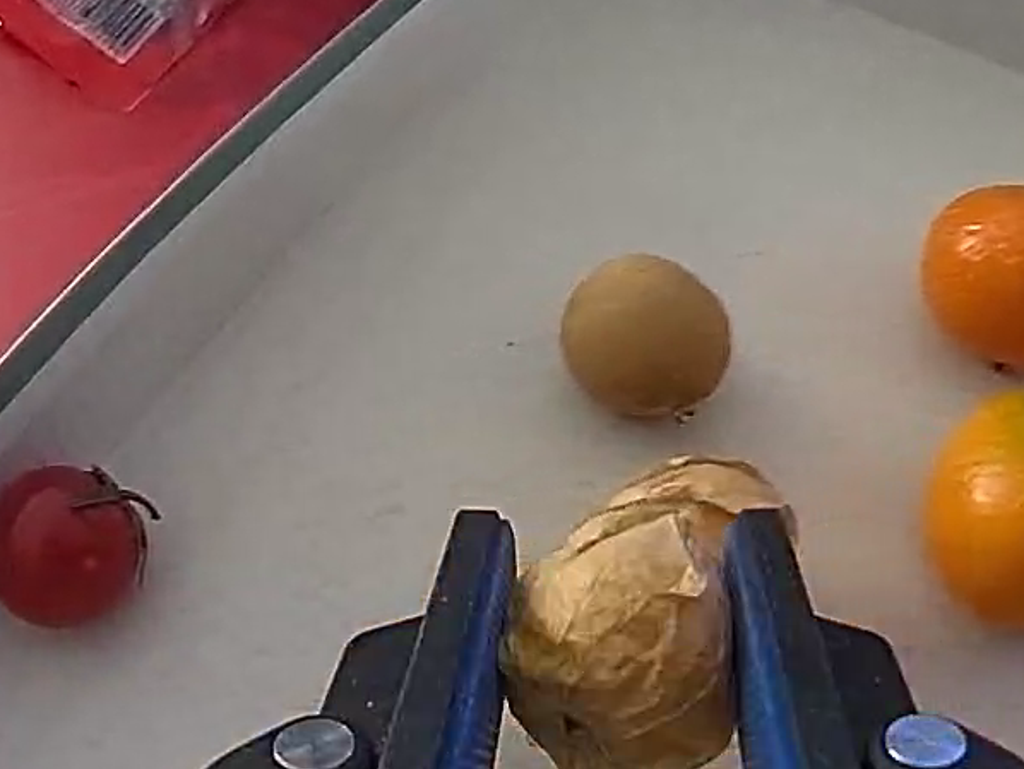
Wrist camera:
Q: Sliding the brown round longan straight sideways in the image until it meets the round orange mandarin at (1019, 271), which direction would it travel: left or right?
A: right
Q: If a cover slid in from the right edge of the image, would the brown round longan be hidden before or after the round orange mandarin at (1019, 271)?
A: after
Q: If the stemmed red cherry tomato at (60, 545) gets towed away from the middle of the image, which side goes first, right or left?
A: left
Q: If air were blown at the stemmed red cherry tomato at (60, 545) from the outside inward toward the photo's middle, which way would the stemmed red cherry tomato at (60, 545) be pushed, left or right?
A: right
